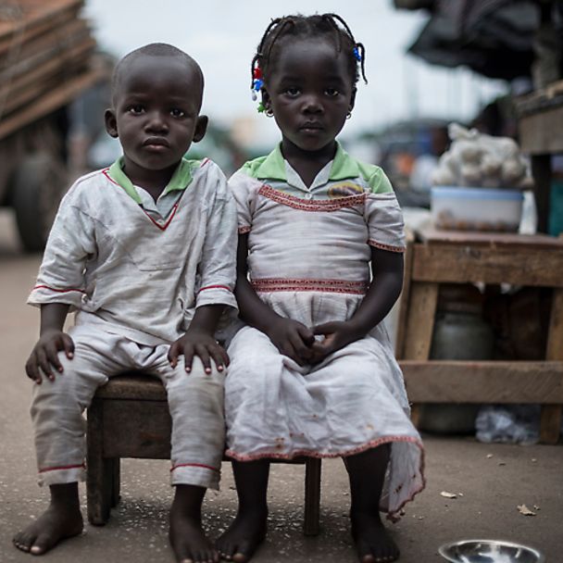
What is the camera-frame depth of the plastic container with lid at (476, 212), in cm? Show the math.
Opposite edges: (430, 206), (522, 211)
Physical span across the view: about 38.4 cm
Apparent span = sqrt((522 - 430)^2 + (211 - 206)^2) = 92 px
Focal length: about 850 px
Depth = focal length * physical span / apparent span = 850 * 38.4 / 92 = 354.8 cm
